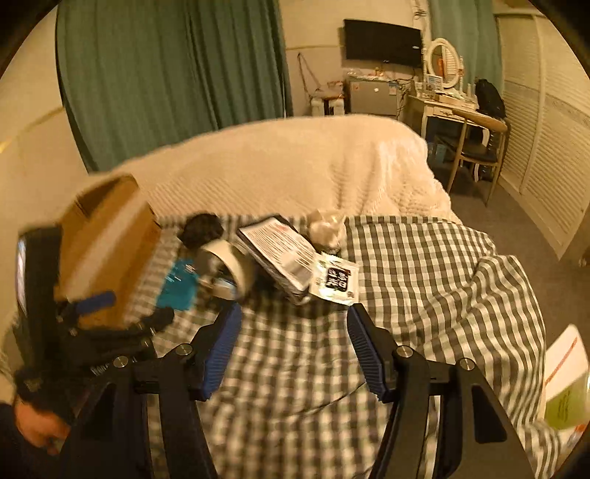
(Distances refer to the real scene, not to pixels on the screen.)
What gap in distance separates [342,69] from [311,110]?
0.582m

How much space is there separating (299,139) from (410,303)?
0.420m

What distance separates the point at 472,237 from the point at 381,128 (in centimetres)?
37.4

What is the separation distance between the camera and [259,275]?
1.018 ft

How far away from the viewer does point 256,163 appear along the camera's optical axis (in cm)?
45.4

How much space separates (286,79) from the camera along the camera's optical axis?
1706mm

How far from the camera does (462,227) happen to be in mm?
290

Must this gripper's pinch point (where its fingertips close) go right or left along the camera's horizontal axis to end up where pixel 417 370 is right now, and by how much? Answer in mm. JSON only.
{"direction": "right", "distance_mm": 43}

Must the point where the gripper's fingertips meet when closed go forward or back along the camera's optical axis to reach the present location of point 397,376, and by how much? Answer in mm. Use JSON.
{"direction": "back", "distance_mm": 61}

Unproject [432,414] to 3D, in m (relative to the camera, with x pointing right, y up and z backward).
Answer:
(0.125, -0.152, -0.135)

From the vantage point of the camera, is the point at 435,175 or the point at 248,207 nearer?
the point at 248,207

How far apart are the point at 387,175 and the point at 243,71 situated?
7.014 ft

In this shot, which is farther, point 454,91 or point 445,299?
point 454,91

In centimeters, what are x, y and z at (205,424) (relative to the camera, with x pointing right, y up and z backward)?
(-9.0, -18.1, -16.5)

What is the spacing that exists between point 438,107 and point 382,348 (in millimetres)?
2002

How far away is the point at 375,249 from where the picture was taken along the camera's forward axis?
0.996 feet

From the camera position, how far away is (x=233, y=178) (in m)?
0.441

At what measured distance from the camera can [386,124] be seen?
0.523 metres

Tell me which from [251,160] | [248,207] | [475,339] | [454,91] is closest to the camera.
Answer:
[475,339]

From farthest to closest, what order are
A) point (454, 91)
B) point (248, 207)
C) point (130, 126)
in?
point (454, 91), point (130, 126), point (248, 207)

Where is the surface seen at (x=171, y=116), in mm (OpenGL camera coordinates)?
(-1006, 1064, -1441)

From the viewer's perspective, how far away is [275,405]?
0.186 metres

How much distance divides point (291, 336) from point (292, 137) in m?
0.437

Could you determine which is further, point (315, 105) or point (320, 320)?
point (315, 105)

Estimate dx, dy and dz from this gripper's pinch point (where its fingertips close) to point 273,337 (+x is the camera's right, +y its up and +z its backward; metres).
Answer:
(-0.025, -0.067, -0.117)

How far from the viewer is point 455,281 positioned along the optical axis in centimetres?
24.9

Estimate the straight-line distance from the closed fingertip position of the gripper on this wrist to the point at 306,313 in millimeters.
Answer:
146
